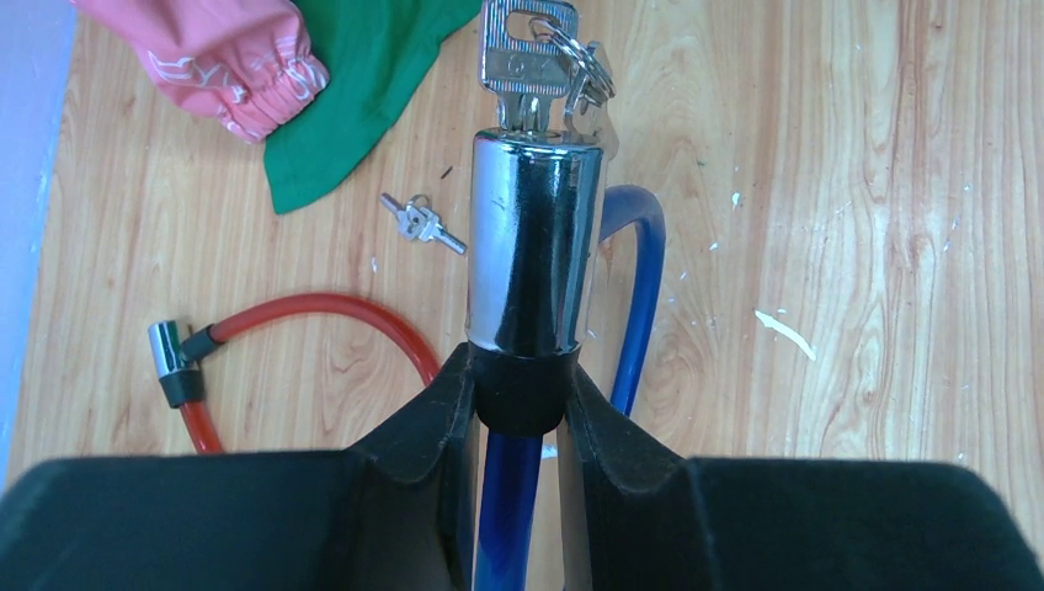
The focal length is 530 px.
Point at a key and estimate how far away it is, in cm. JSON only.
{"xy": [523, 73], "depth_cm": 9.2}
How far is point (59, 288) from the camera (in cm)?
44.7
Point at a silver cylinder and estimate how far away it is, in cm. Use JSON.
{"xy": [538, 171], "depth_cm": 8.6}
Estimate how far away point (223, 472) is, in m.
0.03
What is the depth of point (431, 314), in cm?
32.3
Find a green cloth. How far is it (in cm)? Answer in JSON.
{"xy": [378, 37], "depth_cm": 33.8}
